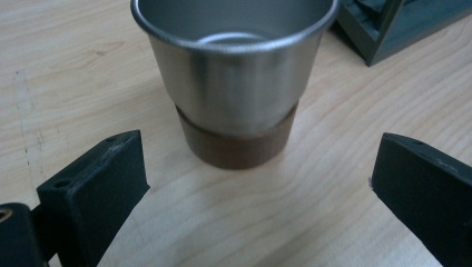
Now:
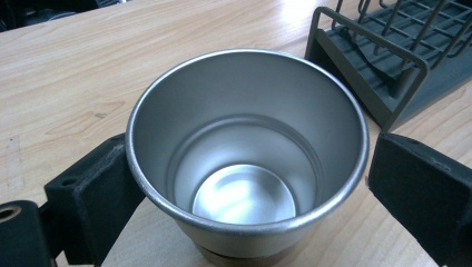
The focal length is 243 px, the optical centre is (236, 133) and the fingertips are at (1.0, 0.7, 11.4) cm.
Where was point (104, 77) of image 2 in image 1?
[103, 22]
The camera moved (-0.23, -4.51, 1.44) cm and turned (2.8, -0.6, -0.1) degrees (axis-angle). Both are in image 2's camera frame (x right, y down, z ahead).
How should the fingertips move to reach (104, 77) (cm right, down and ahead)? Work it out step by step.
In image 1: (103, 22)
Lens distortion: small
Corrected for the turn = (103, 22) rotated by (-2.8, 0.6, 0.1) degrees = (109, 36)
Shift in y = 36 - 77 = -41 px
Pixels from centre = 36 - 133 = -97 px
Depth = (focal length * move down - pixels from centre * move ahead) / shift = (243 * (-4.51) - (-97) * 1.44) / (-41) = (-1095.93 - (-139.68)) / (-41) = -956.25 / (-41) = 23.3 cm
Right of the camera: about -12.8 cm
Down from the camera: about -5.5 cm
Offset = (right, down, depth) - fingertips = (-12.8, -5.5, 23.3) - (1.0, 0.7, 11.4) = (-13.8, -6.2, 11.9) cm
Would the fingertips close on that exact spot? no
